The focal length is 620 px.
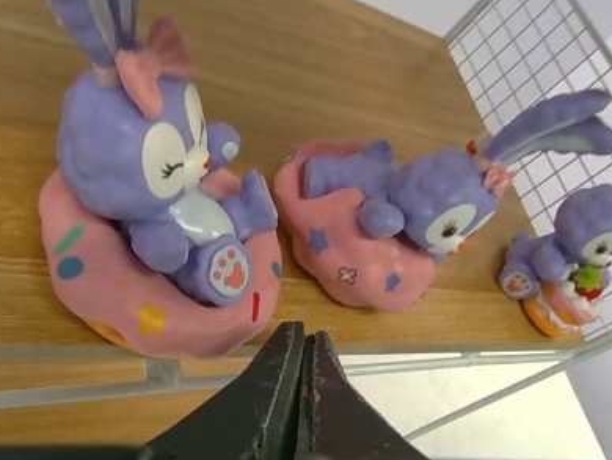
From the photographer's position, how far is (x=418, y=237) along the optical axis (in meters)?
0.172

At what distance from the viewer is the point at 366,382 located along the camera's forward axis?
1.723 feet

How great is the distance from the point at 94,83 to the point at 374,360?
5.07 inches

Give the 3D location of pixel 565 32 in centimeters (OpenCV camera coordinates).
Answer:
(12.5, -9.5, 29.9)

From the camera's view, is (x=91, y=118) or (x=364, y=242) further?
(x=364, y=242)

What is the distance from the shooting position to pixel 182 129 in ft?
0.424

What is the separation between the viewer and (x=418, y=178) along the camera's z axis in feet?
0.553

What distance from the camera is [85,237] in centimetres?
13.4

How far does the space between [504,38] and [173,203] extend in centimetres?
25.4

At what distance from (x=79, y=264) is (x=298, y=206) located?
0.227 ft

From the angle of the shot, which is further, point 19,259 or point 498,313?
point 498,313

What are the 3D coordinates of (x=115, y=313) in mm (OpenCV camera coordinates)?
(-41, 18, 133)

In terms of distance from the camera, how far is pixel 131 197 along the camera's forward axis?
0.409 feet

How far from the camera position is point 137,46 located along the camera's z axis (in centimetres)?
12.5

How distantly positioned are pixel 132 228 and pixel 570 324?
0.598 ft

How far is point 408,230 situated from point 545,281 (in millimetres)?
99

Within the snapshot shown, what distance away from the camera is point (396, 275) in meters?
0.176

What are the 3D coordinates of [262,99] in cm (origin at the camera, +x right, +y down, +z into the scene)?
(-1.6, -4.7, 22.9)

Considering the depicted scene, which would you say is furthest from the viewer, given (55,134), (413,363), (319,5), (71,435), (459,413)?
(459,413)

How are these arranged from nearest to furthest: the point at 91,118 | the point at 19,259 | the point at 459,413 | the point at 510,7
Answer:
the point at 91,118 < the point at 19,259 < the point at 510,7 < the point at 459,413

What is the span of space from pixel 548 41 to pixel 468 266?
135 mm

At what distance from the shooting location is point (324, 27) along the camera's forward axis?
0.933ft

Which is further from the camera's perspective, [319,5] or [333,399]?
[319,5]
